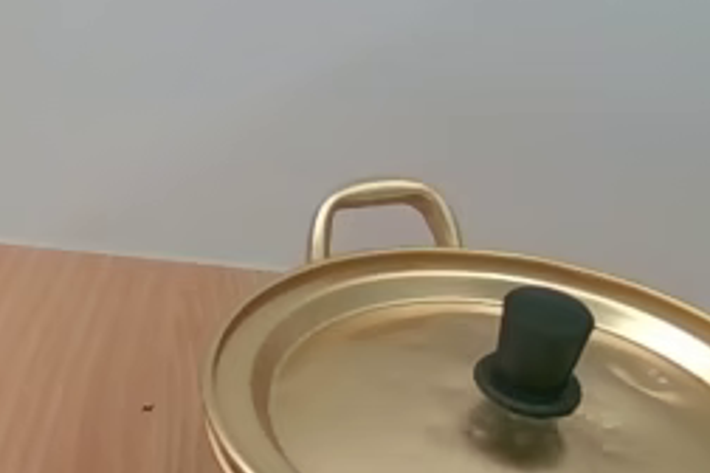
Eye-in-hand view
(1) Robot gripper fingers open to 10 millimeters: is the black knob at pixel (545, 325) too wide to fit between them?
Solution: yes
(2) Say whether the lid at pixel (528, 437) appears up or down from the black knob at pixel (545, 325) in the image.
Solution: down
